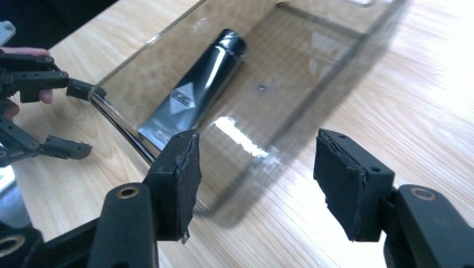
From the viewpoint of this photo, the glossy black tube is 25.1 cm away.
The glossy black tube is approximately 4.2 cm in width.
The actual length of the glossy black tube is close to 14.6 cm.
